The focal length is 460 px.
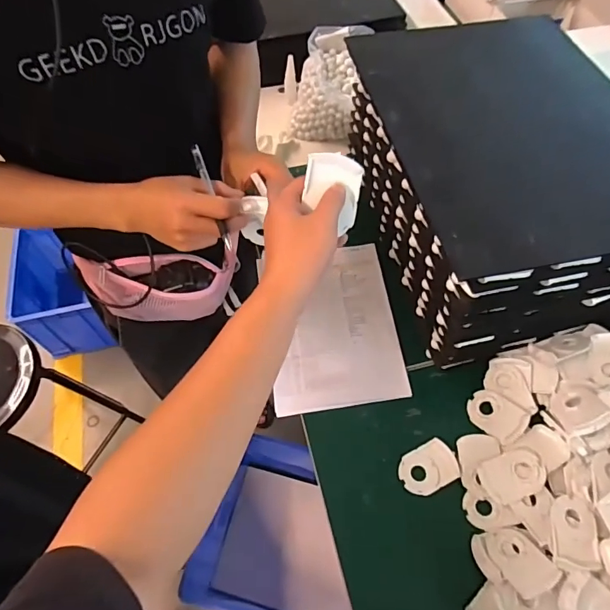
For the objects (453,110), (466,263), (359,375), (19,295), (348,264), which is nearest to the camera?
(466,263)

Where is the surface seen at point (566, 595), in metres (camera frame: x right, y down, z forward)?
(0.299, 0.331, 0.520)

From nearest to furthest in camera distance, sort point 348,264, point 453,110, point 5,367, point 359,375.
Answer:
point 453,110, point 359,375, point 348,264, point 5,367

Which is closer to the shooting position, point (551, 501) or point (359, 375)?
point (551, 501)

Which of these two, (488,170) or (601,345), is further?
(601,345)

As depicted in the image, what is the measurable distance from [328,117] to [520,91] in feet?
1.279

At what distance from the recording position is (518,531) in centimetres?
58.2

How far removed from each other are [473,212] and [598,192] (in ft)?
0.529

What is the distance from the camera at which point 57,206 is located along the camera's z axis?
1.737ft

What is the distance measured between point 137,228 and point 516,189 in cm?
46.1

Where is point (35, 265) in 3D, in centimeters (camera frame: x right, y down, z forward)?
(-97.1, -14.2, 163.6)

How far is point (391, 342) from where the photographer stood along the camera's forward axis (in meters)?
0.740

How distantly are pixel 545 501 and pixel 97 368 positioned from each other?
151.8cm

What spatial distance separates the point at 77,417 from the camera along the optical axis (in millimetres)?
1519

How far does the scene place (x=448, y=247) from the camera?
1.700 feet

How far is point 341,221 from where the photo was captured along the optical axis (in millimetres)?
456

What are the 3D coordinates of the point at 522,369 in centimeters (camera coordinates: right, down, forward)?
(32.8, 9.7, 68.7)

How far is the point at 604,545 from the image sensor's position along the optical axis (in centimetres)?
53.1

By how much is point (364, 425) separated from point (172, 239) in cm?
38.0

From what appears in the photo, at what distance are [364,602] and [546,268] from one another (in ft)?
1.512

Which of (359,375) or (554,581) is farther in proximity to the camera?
(359,375)

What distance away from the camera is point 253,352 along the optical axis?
37.9 centimetres

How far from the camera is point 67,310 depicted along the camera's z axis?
147.9 cm
